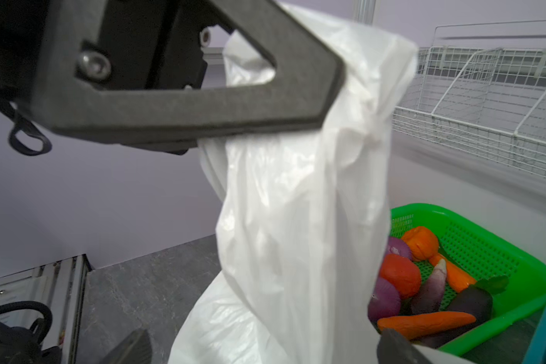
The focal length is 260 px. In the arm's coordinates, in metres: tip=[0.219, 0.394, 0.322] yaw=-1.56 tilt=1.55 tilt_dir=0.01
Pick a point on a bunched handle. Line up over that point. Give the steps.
Bunched handle: at (369, 105)
Going straight down, the gripper lands at: (260, 343)
Error right in the image ≈ 0.026 m
Error up in the image ≈ 0.004 m
Image right, in the arm's axes = (cos(yaw), sin(yaw)) = (cos(-1.56), sin(-1.56)) = (0.011, -1.000)
Image up, in the arm's axes = (-sin(yaw), cos(yaw)) = (1.000, 0.011)
Move = error right · image right + error up · image up = 0.026 · (0.011, -1.000) + 0.004 · (1.000, 0.011) = (0.004, -0.026) m
Target = tip + move = (0.219, 0.394) + (0.004, -0.026) = (0.223, 0.368) m
Distance to move = √(0.004² + (-0.026)²) = 0.026 m
Lined up before moving (within 0.02 m)? 0.026 ≥ 0.02, so no
